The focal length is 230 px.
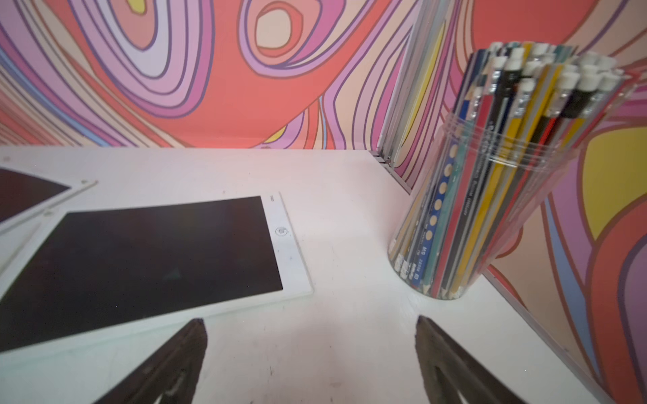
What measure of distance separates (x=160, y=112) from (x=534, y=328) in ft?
1.884

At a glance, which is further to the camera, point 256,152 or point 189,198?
point 256,152

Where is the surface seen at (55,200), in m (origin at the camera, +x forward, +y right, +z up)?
(0.249, -0.284, 0.001)

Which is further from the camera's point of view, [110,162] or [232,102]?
[232,102]

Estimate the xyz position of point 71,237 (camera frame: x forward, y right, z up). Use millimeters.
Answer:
(213, -229, -32)

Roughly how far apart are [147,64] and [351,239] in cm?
39.9

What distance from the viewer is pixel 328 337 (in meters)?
0.181

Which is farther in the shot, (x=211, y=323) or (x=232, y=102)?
(x=232, y=102)

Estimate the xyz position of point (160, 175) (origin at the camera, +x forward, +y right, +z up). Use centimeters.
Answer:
(31.5, -21.3, 3.4)

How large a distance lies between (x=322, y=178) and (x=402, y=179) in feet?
0.582

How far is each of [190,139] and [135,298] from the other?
312mm

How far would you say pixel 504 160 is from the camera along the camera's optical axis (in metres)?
0.153

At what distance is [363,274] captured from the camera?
0.234 meters

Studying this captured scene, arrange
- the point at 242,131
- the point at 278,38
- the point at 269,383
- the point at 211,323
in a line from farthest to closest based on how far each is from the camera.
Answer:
the point at 242,131 > the point at 278,38 > the point at 211,323 > the point at 269,383

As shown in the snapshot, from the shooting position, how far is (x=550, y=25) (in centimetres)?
23.8

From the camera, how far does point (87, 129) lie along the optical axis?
1.228 ft

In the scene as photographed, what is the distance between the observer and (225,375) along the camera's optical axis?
152 millimetres

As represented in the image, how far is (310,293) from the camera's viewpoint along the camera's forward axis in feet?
0.681

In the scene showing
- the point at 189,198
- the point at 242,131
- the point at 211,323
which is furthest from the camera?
the point at 242,131

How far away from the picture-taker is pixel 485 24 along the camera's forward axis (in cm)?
30.5

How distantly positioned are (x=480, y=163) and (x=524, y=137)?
0.027m

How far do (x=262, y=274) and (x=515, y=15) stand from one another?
40.0 centimetres

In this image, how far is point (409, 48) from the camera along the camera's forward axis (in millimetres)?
428
